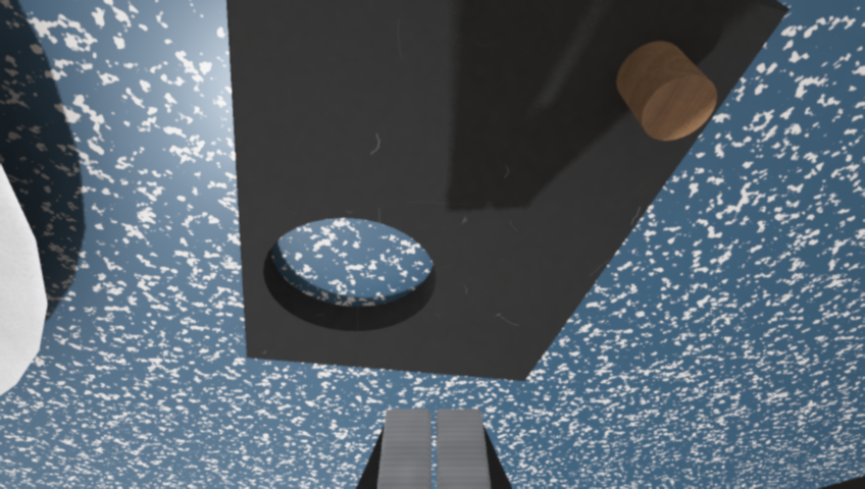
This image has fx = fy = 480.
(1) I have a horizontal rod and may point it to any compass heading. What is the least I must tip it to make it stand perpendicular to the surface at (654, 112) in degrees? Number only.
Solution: 90
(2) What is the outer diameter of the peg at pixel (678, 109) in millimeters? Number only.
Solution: 12
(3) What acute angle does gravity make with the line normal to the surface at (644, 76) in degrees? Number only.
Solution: 90
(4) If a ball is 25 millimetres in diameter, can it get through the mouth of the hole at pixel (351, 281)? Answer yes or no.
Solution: Yes.
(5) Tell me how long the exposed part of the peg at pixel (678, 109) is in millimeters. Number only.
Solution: 13
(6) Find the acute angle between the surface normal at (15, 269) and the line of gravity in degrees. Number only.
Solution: 13
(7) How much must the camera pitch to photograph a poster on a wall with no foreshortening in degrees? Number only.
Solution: 45
